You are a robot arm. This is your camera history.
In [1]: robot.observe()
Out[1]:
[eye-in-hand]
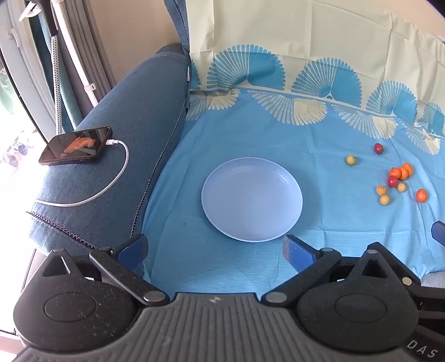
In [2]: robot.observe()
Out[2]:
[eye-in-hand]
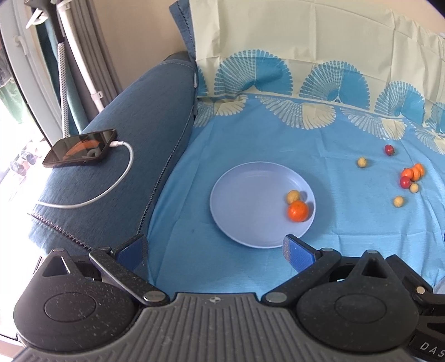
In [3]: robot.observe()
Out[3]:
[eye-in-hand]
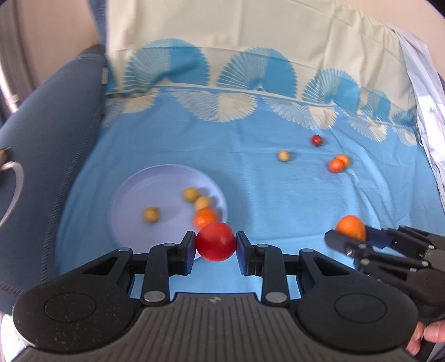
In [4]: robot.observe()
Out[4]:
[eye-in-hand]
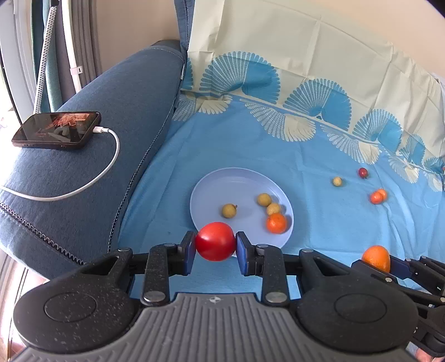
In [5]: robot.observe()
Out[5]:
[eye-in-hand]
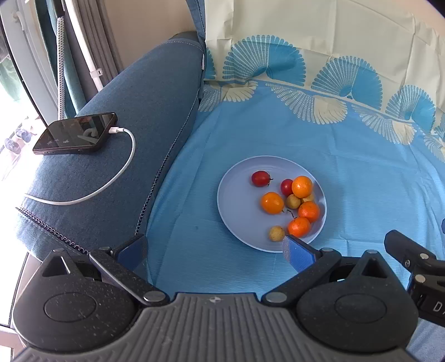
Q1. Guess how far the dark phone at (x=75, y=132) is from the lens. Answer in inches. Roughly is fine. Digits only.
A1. 10

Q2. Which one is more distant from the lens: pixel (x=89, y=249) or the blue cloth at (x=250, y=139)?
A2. blue cloth at (x=250, y=139)

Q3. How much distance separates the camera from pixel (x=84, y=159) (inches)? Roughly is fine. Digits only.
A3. 9

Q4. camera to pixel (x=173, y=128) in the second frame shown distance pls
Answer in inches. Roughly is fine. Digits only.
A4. 18

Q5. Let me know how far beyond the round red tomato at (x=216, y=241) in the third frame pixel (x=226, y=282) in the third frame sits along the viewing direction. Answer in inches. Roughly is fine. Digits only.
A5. 6

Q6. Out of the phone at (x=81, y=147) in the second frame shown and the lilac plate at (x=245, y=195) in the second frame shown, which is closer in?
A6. phone

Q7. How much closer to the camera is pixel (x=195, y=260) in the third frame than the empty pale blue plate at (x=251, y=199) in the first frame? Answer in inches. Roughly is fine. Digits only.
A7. 4

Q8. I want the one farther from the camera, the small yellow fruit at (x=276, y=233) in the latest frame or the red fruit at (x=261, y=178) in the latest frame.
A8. red fruit

